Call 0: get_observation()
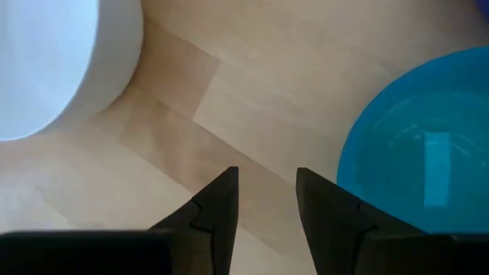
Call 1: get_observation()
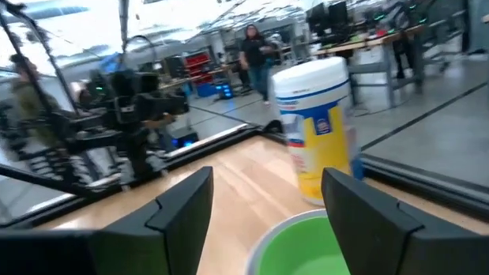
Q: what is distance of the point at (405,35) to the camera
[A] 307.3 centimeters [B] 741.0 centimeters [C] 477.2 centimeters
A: A
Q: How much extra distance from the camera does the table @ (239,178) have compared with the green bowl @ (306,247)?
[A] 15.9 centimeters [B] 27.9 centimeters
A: B
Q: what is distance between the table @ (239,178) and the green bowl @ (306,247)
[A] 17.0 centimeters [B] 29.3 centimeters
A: B
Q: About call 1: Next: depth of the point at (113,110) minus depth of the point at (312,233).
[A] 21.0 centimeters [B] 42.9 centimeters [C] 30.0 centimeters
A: C
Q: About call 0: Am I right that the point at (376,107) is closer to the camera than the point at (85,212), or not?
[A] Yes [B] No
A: A
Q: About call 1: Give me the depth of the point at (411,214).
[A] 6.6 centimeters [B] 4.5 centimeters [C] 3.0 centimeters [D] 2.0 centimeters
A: A
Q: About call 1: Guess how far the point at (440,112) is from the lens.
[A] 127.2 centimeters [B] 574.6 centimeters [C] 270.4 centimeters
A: C
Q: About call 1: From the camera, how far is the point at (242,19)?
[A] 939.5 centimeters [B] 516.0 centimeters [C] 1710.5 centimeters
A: B
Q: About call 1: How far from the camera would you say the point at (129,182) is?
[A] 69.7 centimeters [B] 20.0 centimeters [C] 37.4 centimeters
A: A
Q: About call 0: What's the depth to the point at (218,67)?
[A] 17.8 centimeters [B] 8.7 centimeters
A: A
